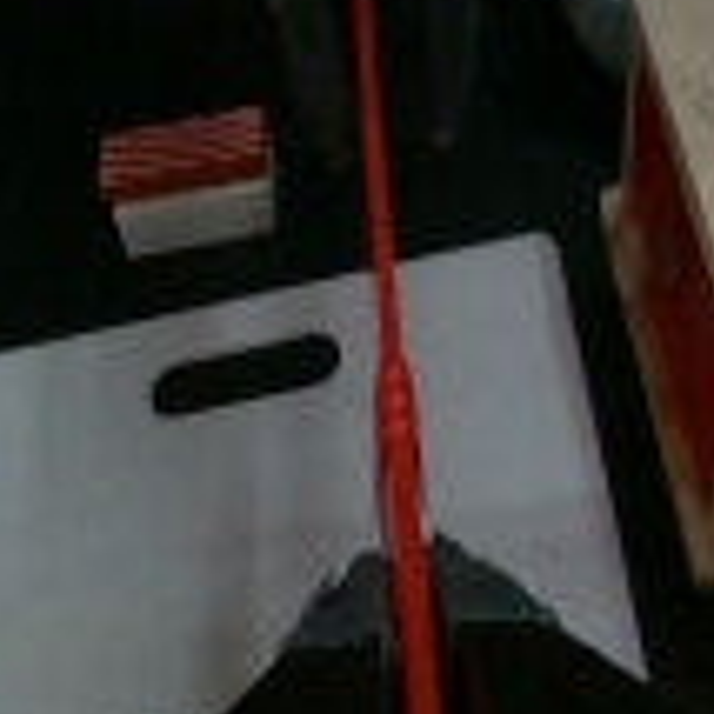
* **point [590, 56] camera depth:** 48 cm
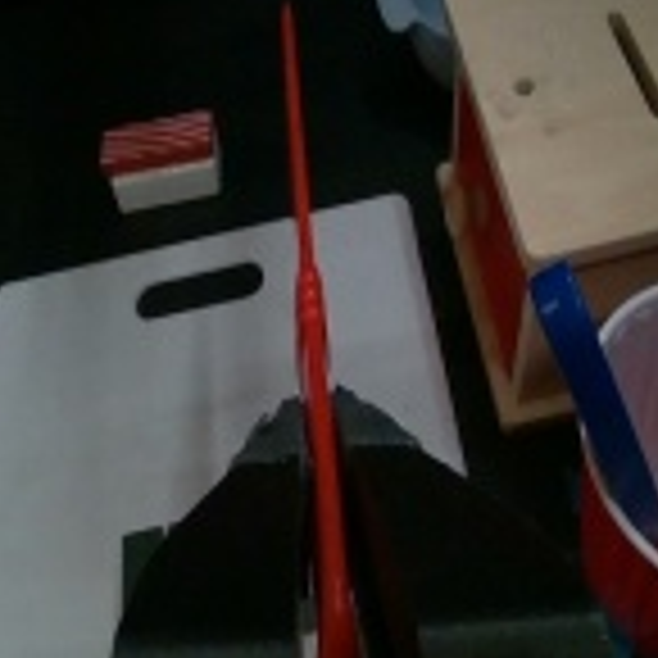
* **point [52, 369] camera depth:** 42 cm
